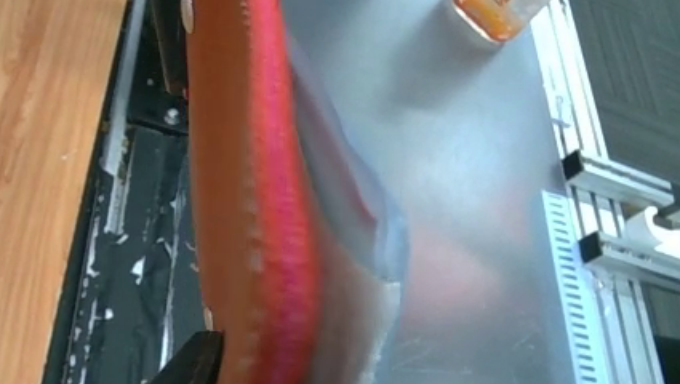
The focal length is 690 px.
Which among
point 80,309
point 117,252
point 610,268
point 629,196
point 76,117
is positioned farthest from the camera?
point 629,196

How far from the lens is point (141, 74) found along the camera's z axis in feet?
1.93

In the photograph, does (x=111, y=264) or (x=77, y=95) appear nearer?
(x=111, y=264)

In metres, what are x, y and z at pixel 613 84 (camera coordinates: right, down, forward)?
(1.029, -0.402, 2.782)

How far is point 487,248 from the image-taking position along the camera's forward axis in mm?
696

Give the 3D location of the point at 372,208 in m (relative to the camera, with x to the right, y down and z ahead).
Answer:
(0.004, 0.002, 0.091)

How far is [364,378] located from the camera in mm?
87

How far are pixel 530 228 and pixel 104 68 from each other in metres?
0.45

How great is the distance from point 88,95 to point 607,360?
0.55m

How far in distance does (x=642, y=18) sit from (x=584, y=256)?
277.4 centimetres

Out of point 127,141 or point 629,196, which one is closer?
point 127,141

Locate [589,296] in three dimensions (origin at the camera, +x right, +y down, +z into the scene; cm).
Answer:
(25.8, 11.1, 74.0)

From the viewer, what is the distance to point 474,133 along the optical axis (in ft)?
2.56

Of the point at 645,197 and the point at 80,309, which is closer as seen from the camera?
the point at 80,309

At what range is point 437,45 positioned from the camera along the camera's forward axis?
82.8cm

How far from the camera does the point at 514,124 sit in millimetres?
825

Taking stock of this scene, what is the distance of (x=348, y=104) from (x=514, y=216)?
21.1 cm

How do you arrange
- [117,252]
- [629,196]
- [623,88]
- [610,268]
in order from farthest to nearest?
1. [623,88]
2. [629,196]
3. [610,268]
4. [117,252]

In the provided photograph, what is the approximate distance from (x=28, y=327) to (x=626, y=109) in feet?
8.68

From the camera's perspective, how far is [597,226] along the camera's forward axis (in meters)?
0.81

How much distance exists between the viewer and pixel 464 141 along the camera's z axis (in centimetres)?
76.4

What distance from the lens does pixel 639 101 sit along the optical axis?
280.2 centimetres

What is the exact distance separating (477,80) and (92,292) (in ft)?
1.74
